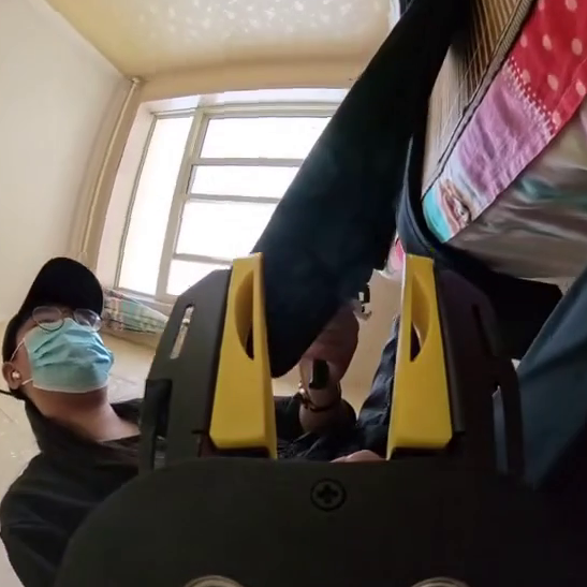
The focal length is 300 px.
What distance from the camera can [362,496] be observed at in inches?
1.82

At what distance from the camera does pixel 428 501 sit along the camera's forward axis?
0.143 feet

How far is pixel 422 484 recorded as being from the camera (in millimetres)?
46

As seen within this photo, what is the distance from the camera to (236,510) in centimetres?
4.6

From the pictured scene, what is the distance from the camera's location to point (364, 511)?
44mm

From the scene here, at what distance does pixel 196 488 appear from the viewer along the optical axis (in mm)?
50

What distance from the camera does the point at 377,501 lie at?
1.78 inches

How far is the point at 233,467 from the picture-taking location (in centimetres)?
5.3
